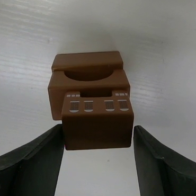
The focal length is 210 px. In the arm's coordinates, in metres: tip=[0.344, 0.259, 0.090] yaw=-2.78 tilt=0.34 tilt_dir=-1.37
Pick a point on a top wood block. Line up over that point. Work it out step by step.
Top wood block: at (97, 120)
Where the gripper would land: (98, 129)
Offset right in the image ~ 0.000 m
Offset up in the image ~ 0.017 m
Image right, in the arm's axes = (cos(yaw), sin(yaw)) = (cos(-2.78), sin(-2.78)) = (-0.935, -0.354)
Image up, in the arm's axes = (-sin(yaw), cos(yaw)) = (0.354, -0.935)
Move = offset right * image right + offset up * image up = 0.000 * (-0.935, -0.354) + 0.017 * (0.354, -0.935) = (0.006, -0.016) m
Goal = tip + move = (0.344, 0.259) + (0.006, -0.016) = (0.350, 0.243) m
Distance to move = sqrt(0.006**2 + (-0.016)**2) = 0.017 m
Lined up before moving (within 0.02 m)? 0.017 < 0.02, so yes
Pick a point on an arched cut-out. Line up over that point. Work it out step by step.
Arched cut-out: at (89, 74)
Where the gripper would land: (98, 129)
Offset right in the image ~ -0.007 m
Offset up in the image ~ 0.025 m
Image right, in the arm's axes = (cos(yaw), sin(yaw)) = (cos(-2.78), sin(-2.78)) = (-0.935, -0.354)
Image up, in the arm's axes = (-sin(yaw), cos(yaw)) = (0.354, -0.935)
Move = offset right * image right + offset up * image up = -0.007 * (-0.935, -0.354) + 0.025 * (0.354, -0.935) = (0.015, -0.021) m
Goal = tip + move = (0.344, 0.259) + (0.015, -0.021) = (0.359, 0.238) m
Distance to move = sqrt(0.015**2 + (-0.021)**2) = 0.026 m
Lined up before moving (within 0.02 m)? 0.026 >= 0.02, so no
